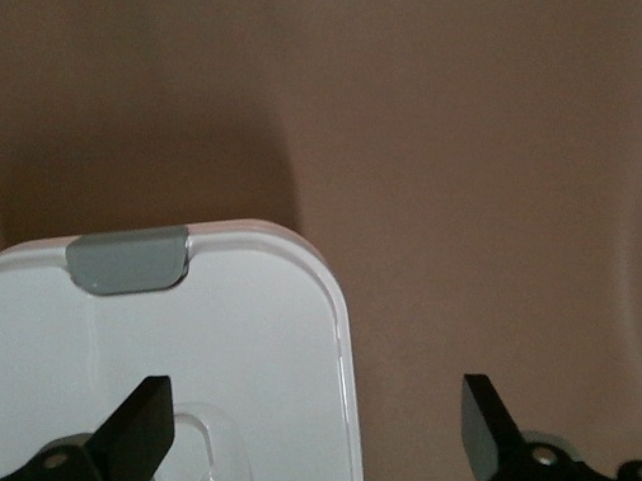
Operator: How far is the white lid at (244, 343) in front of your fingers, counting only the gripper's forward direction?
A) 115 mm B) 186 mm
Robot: A
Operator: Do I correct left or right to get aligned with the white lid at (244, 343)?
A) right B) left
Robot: B
